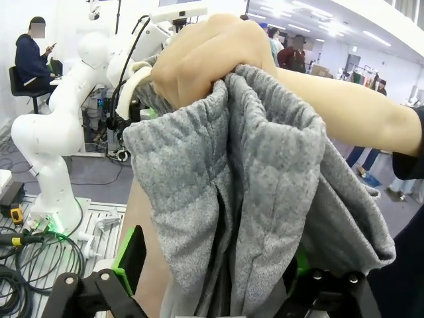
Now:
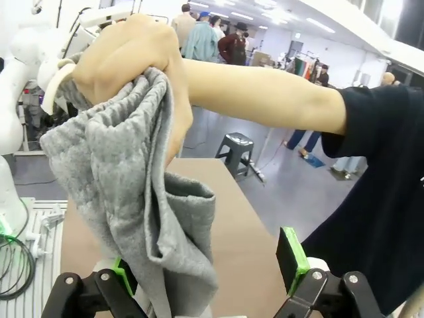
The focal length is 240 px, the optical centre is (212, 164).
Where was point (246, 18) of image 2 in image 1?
[303, 31]
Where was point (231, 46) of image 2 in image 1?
[290, 59]
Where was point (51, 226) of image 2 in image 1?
[105, 229]
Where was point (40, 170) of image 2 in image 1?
[95, 172]
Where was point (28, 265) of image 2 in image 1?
[78, 265]
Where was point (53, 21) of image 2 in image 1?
[112, 27]
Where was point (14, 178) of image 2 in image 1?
[70, 178]
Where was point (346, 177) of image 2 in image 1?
[401, 198]
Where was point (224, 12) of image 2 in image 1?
[281, 24]
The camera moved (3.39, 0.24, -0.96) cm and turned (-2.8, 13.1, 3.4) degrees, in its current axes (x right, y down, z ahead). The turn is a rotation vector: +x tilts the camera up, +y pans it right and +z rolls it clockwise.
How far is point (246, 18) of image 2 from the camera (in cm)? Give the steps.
Same point in image 1: (303, 31)
Lens distortion: too large to triangulate
Estimated depth ≈ 514.9 cm
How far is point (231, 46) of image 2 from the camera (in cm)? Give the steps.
Same point in image 1: (290, 59)
Lens distortion: too large to triangulate
Estimated depth ≈ 344.9 cm
